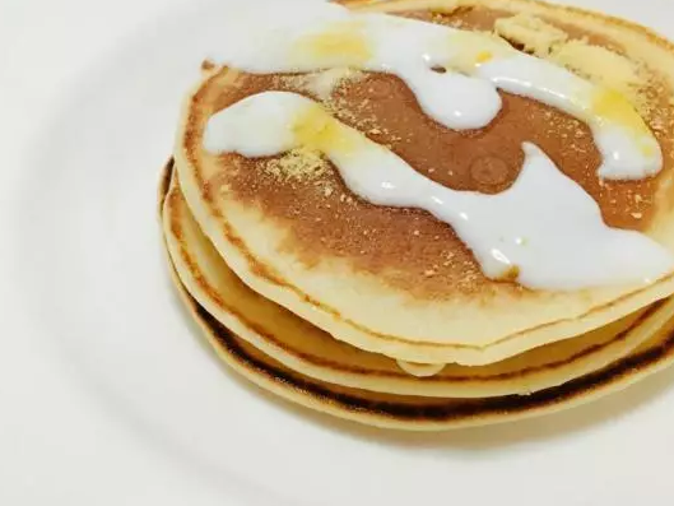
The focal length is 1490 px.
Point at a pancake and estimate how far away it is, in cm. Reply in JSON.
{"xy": [423, 253], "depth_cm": 30.0}
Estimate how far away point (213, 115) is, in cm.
33.5
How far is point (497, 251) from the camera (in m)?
0.296
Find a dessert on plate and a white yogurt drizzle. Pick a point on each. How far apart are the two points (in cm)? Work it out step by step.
Dessert on plate: at (451, 205), depth ≈ 30.3 cm
White yogurt drizzle: at (482, 222), depth ≈ 30.0 cm
Offset across the image ≈ 0.7 cm
Depth offset = 30.3 − 30.0 = 0.3 cm
Distance = √(offset across the image² + depth offset²) = √(0.7² + 0.3²) = 0.8 cm
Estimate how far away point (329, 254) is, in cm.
30.3
